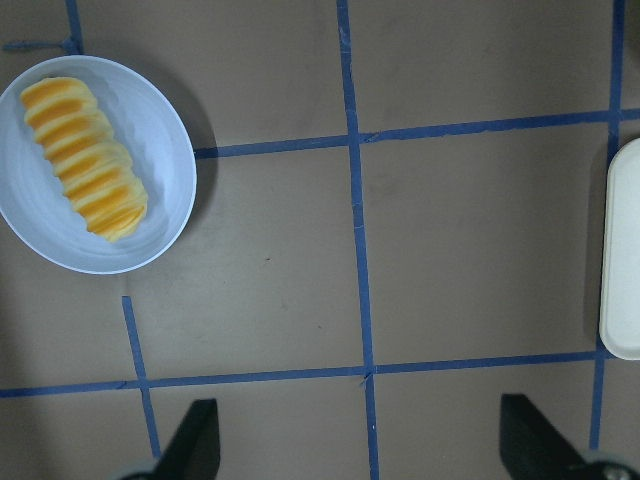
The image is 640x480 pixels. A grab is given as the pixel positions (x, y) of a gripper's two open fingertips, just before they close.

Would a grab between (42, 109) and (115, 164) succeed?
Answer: No

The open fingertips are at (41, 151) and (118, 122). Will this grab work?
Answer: Yes

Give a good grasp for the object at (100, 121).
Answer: [[51, 170], [136, 149]]

